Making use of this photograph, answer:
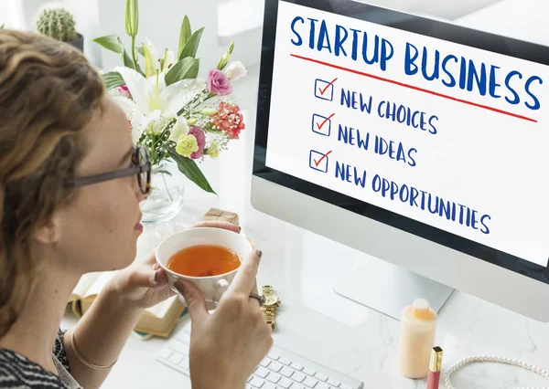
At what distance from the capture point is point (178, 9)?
2.13 m

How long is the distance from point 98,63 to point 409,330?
134 cm

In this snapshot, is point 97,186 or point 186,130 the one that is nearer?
point 97,186

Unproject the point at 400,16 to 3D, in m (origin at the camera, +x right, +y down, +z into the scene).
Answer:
(0.17, -0.24, 0.97)

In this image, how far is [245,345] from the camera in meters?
0.84

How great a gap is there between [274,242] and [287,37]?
43 cm

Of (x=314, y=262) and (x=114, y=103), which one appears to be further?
(x=314, y=262)

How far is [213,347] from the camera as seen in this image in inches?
32.4

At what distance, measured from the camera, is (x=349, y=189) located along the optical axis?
1.10 m

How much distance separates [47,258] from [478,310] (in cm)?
74

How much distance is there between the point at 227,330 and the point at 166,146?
49 cm

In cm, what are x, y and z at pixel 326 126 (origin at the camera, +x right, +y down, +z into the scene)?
(8, -11, 109)

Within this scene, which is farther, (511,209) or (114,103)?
(511,209)

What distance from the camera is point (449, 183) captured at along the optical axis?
100 centimetres

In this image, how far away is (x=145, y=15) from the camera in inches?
80.5

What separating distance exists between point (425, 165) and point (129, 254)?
451mm

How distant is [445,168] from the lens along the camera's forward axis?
1.00m

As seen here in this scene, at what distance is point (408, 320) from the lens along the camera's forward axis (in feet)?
3.36

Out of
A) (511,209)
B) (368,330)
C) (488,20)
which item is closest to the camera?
(511,209)

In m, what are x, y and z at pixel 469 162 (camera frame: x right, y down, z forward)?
(0.27, -0.04, 0.97)

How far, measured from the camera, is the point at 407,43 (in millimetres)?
971

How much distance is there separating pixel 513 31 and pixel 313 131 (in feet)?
5.35

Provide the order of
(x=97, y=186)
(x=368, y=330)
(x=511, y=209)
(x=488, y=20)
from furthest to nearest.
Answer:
(x=488, y=20), (x=368, y=330), (x=511, y=209), (x=97, y=186)
